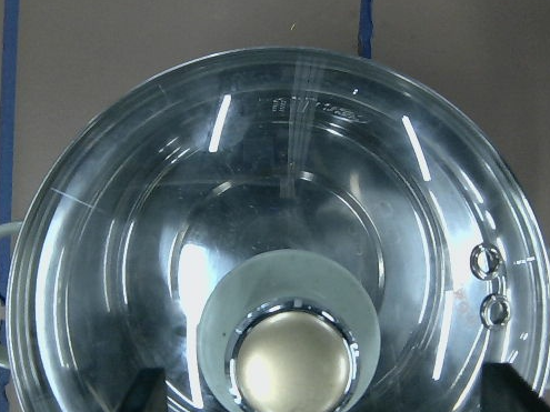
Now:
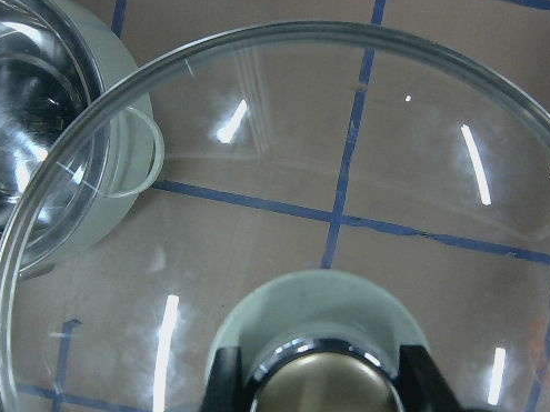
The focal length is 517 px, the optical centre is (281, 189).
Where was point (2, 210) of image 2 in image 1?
hidden
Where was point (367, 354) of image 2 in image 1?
moved
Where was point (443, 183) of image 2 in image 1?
out of view
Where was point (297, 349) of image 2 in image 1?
moved
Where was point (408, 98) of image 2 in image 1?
out of view
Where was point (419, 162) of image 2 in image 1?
out of view
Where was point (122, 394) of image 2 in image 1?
out of view
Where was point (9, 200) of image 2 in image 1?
hidden
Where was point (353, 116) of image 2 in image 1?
out of view
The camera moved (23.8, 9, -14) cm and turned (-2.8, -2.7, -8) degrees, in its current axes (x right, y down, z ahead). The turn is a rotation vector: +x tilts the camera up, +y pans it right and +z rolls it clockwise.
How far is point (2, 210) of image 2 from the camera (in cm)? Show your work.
Same point in image 1: hidden, so can't triangulate
Depth by eye ≈ 46.4 cm
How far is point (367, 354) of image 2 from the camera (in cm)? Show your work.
Same point in image 1: it moved, so can't triangulate
Depth by eye ≈ 13.7 cm
